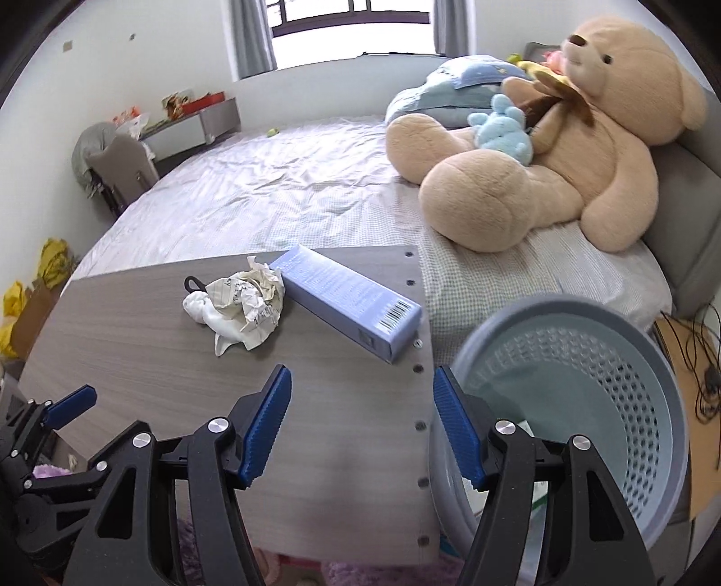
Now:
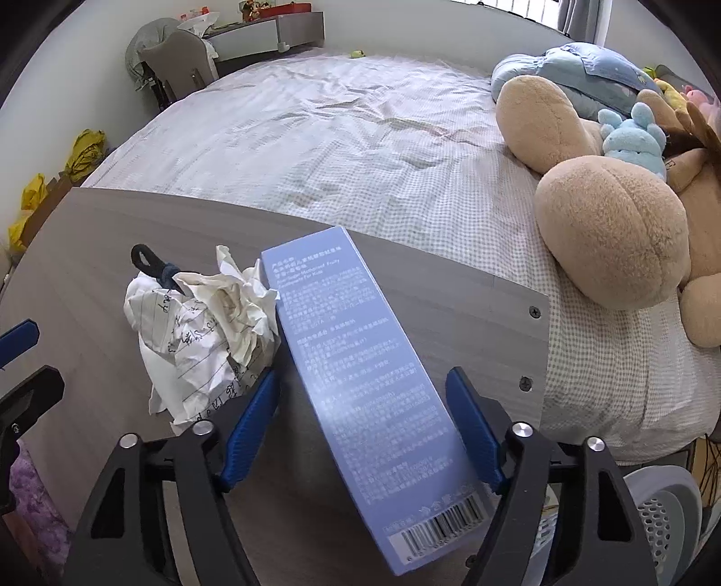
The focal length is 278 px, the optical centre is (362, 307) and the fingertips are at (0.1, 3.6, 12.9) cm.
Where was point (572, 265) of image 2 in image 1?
[452, 233]
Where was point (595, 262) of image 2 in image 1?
[459, 222]
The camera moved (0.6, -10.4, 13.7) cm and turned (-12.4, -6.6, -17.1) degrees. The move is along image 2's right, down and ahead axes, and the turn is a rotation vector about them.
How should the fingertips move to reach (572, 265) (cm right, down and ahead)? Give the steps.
In image 1: (452, 233)
Lens distortion: too large to triangulate
Depth ≈ 23.3 cm
Right of the camera ≈ 22.7 cm
Down from the camera ≈ -4.6 cm
From the fingertips = (right, down, depth) − fingertips = (22.7, -4.6, 23.3) − (0.1, 3.6, 12.9) = (22.6, -8.2, 10.4) cm
Between the fingers? no
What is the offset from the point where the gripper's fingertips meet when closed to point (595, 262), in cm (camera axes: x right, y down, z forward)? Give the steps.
In image 1: (459, 222)
Lens distortion: too large to triangulate
Depth ≈ 19.0 cm
Right of the camera ≈ 22.0 cm
Down from the camera ≈ -4.3 cm
From the fingertips = (right, down, depth) − fingertips = (22.0, -4.3, 19.0) − (0.1, 3.6, 12.9) = (21.9, -7.9, 6.1) cm
Between the fingers? no
